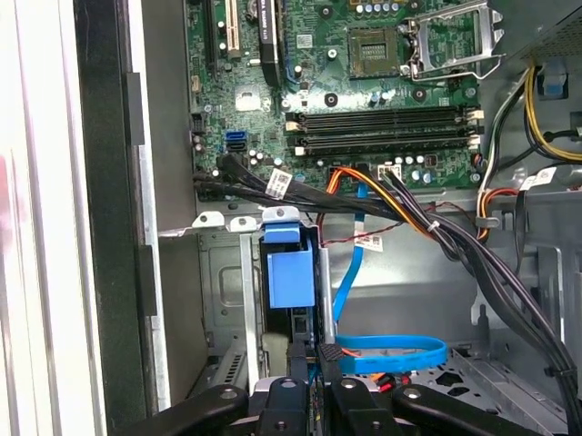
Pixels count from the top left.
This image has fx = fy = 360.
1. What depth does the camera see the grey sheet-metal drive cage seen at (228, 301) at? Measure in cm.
32.4cm.
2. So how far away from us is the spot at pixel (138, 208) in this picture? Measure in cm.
15.9cm.
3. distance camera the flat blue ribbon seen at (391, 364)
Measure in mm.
166mm.
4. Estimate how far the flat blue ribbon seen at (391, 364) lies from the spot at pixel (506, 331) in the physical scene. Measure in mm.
180mm.
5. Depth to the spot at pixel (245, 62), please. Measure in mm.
306mm.
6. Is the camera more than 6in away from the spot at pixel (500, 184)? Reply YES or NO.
YES.
